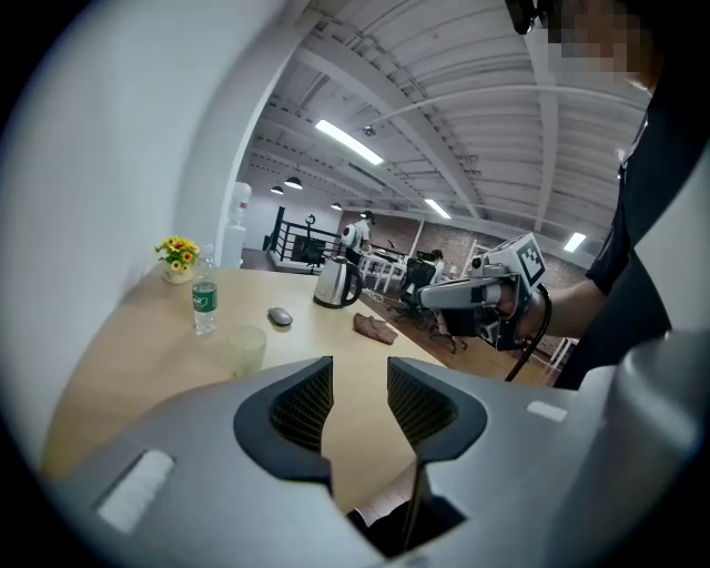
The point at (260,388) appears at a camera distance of 6.5 cm.
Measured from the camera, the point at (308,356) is 42.0 cm away.
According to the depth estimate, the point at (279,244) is 382.7 cm from the camera.
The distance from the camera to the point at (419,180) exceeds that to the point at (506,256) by 352.3 cm.
